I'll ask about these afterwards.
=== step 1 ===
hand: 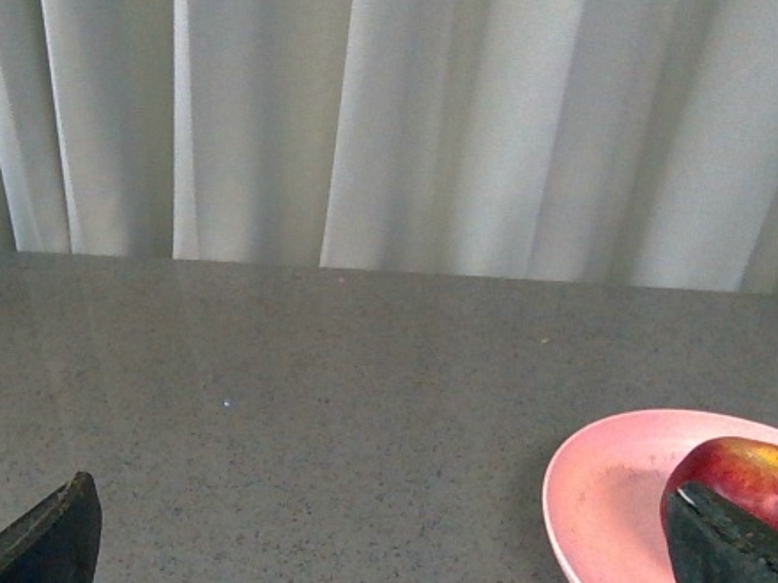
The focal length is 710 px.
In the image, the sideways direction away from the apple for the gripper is left.
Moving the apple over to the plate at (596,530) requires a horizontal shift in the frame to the left.
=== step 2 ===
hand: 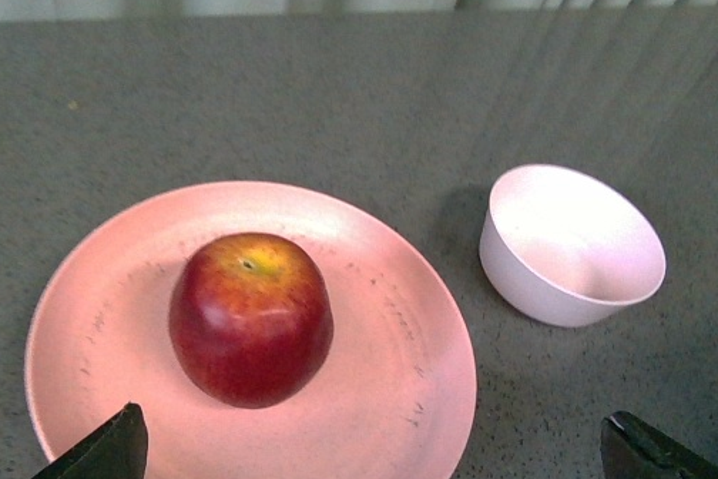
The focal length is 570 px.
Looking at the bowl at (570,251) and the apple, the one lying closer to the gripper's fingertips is the apple.
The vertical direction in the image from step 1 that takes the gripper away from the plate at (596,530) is up.
